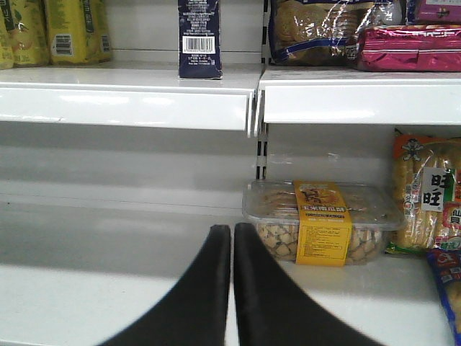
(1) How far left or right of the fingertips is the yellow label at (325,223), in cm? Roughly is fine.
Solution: right: 14cm
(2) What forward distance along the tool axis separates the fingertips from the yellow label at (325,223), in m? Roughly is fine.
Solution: 0.34m
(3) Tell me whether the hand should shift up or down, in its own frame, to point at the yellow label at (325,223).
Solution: down
